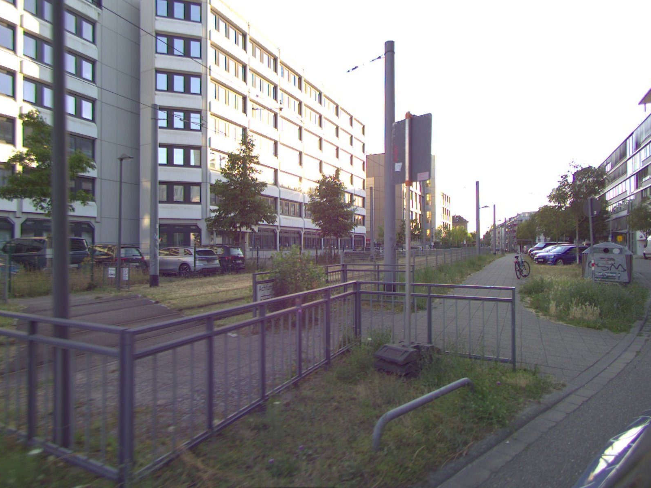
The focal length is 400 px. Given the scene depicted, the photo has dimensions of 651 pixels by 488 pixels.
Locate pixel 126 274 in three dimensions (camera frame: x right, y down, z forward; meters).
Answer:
(-8.04, 1.18, 15.78)

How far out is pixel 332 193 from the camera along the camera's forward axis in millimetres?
37596

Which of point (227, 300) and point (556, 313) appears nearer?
point (556, 313)

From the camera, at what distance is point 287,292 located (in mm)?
7225

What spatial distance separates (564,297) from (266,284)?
276 inches

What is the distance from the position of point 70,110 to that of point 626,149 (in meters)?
97.0

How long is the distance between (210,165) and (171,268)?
762 inches

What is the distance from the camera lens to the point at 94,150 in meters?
32.1

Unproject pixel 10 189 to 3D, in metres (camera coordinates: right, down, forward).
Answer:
(-10.78, -1.79, 13.10)

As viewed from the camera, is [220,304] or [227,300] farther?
[227,300]

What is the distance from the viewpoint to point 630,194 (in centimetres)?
7644

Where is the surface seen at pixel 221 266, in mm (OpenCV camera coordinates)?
(-5301, 1072, 20198)

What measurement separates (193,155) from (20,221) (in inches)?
550

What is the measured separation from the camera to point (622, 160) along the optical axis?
269 feet

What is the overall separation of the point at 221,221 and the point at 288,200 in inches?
968

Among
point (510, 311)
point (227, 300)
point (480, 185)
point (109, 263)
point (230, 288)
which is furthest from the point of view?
point (480, 185)

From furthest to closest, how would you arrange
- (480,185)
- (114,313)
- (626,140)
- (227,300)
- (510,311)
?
(626,140)
(480,185)
(227,300)
(510,311)
(114,313)

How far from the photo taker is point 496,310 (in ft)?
30.1

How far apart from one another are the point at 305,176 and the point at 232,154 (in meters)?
28.9

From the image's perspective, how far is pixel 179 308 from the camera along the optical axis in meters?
9.26

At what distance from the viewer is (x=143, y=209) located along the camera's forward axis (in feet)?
113

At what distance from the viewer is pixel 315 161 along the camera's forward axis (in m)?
55.8

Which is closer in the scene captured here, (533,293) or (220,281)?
(533,293)
